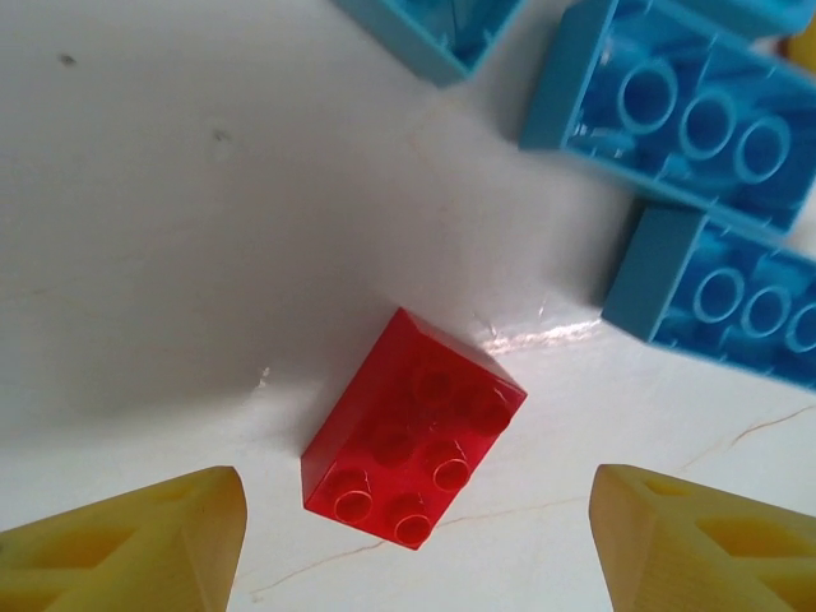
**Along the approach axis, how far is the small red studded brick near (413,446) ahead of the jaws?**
18 millimeters

